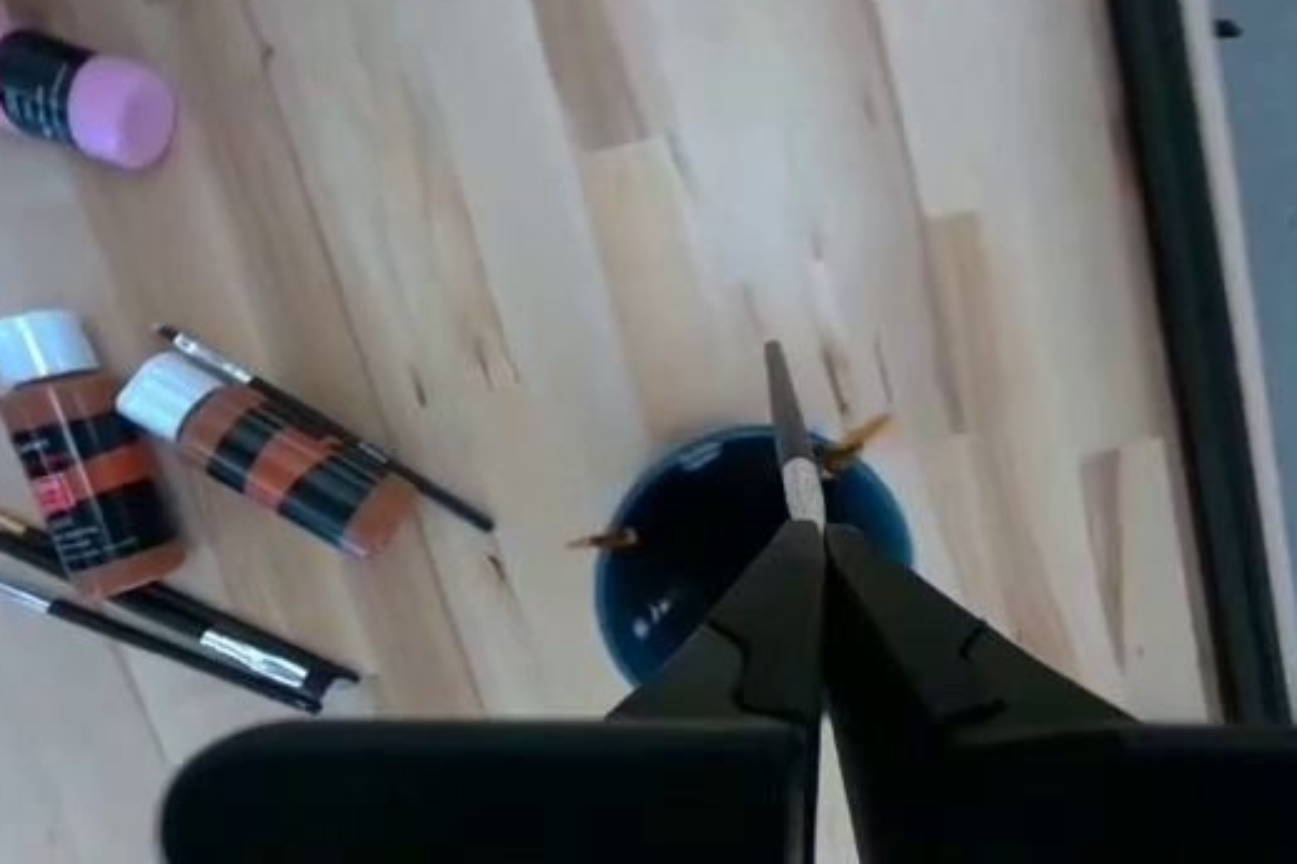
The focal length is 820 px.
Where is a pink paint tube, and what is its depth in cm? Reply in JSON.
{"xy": [68, 96], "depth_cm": 25.8}
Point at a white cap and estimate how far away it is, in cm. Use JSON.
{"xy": [33, 341], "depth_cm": 27.0}
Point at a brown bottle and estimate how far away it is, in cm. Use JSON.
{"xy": [78, 447], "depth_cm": 27.4}
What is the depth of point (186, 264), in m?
0.30
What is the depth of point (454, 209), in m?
0.31
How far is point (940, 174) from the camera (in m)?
0.33
